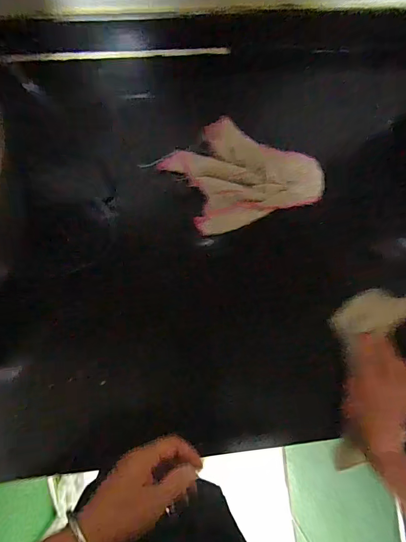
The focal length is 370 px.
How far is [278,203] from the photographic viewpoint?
50.5 centimetres

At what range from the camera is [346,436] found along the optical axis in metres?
0.455

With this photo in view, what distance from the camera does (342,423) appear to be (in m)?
0.462

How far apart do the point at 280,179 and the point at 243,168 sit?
54 mm

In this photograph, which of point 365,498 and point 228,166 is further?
point 365,498

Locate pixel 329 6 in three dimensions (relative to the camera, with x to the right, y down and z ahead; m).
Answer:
(0.174, -0.362, 0.501)

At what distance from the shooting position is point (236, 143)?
51.1 centimetres

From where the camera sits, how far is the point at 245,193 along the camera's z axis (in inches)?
19.87

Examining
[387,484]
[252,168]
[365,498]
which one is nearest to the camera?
[387,484]

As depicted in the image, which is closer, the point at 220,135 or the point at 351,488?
the point at 220,135

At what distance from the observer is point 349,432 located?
45.3cm

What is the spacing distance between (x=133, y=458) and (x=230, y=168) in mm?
375

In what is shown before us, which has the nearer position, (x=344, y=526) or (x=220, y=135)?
(x=220, y=135)

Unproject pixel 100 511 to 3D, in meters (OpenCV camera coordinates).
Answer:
(-0.085, 0.200, 0.305)

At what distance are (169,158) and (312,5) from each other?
291mm

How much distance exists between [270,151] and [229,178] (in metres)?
0.074

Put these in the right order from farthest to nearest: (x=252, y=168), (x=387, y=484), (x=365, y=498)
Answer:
(x=365, y=498), (x=252, y=168), (x=387, y=484)

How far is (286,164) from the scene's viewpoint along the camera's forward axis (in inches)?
20.48

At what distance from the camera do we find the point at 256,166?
50.7 cm

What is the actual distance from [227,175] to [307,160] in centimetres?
11.9

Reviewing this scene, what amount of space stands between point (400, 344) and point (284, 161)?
0.947 ft

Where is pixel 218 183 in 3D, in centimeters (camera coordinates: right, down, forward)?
(2.2, -12.2, 51.0)

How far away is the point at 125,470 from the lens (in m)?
0.332
